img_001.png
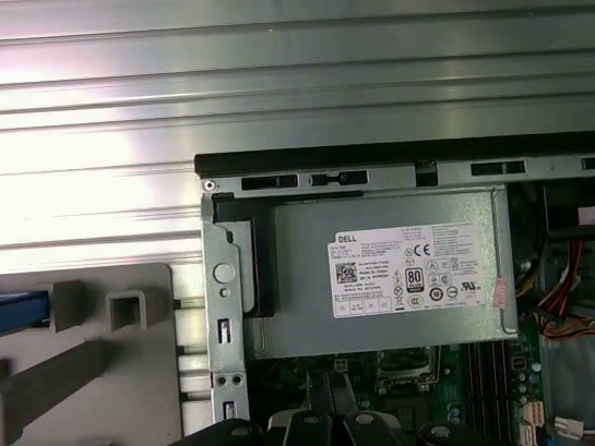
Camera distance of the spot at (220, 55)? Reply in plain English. About 38.0 cm from the camera.
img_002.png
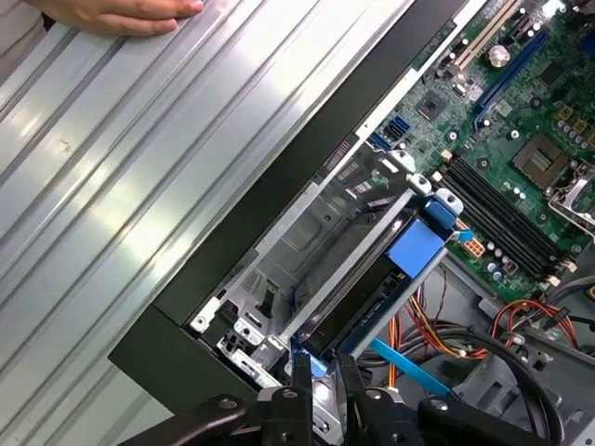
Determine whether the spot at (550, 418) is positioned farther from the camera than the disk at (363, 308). yep
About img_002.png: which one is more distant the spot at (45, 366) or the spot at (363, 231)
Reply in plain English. The spot at (45, 366) is further.
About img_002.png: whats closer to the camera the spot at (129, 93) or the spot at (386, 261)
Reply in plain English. It looks like the spot at (386, 261) is nearer.
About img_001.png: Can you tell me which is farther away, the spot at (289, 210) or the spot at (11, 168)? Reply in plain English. The spot at (11, 168), I'd say.
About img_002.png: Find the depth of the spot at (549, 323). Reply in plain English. 30.2 cm from the camera.
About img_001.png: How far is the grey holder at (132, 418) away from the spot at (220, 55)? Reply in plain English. Close to 32.3 cm.
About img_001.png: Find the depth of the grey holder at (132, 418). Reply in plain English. Somewhere near 35.9 cm.
